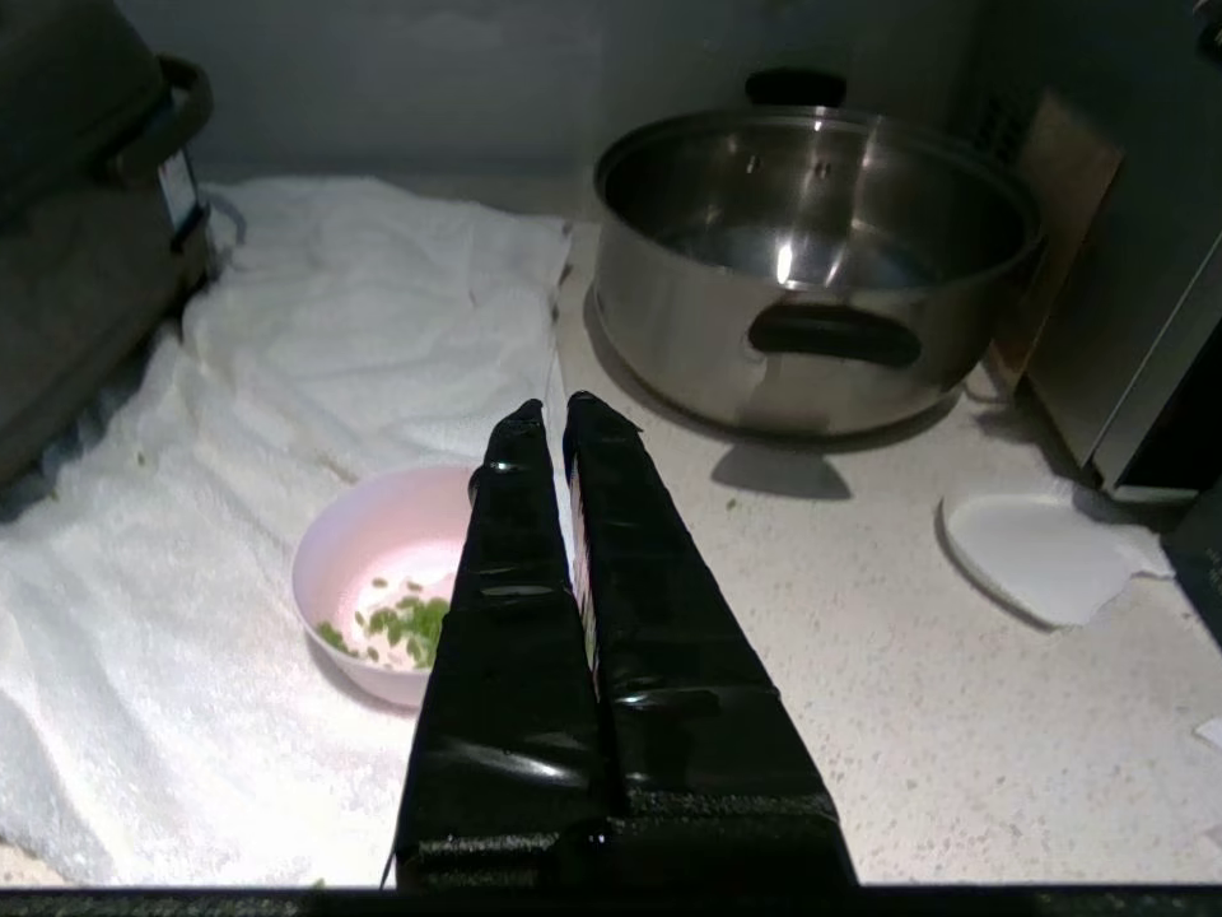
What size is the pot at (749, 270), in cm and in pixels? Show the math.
Real size ≈ 23.0 cm
Endpoints: (597, 269), (1030, 274)
Apparent size = √((1030 - 597)² + (274 - 269)²) = 433 px
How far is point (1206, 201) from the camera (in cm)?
35.1
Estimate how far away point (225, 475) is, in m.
0.446
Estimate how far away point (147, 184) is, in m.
0.476
